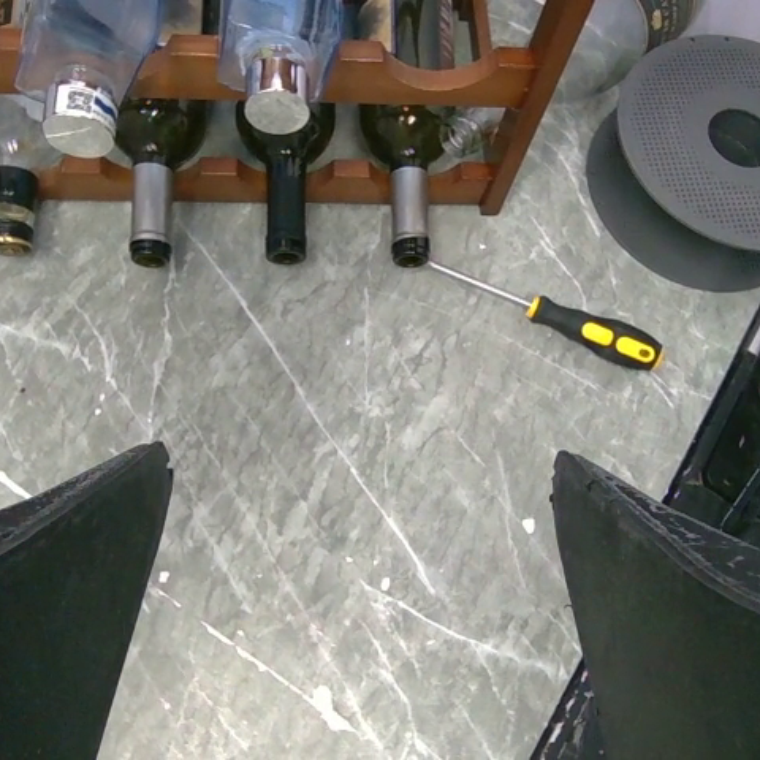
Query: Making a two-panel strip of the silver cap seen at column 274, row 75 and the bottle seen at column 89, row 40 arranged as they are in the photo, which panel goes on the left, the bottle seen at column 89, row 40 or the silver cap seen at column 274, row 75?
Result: The bottle.
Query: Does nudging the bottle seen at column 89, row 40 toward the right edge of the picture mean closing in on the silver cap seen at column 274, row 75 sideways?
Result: Yes.
